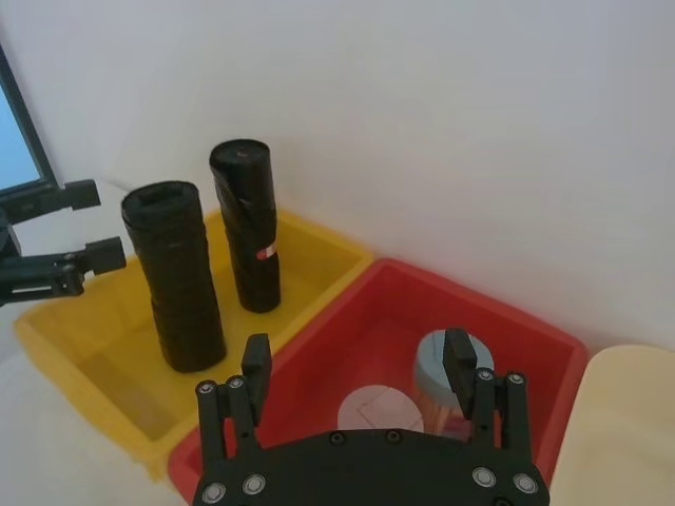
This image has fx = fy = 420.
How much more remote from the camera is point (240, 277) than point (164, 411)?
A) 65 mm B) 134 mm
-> A
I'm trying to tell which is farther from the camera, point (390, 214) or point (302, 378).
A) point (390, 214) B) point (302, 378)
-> A
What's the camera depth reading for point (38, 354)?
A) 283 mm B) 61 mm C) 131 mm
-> A
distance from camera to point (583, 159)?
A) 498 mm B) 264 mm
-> B
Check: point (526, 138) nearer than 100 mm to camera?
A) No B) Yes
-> A
